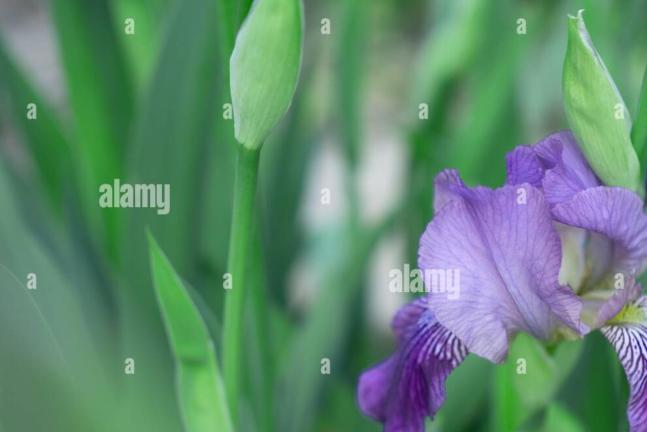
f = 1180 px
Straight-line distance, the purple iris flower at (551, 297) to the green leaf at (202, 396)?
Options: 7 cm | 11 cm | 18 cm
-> 11 cm
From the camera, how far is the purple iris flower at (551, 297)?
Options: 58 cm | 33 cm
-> 33 cm
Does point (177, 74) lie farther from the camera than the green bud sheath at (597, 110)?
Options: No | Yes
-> Yes
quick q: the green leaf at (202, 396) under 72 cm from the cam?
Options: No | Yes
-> Yes
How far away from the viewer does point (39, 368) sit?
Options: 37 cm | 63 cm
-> 37 cm
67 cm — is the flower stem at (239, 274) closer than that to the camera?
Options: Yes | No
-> Yes
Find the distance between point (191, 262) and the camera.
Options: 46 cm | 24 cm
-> 46 cm
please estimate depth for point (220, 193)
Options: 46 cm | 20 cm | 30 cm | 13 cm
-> 46 cm
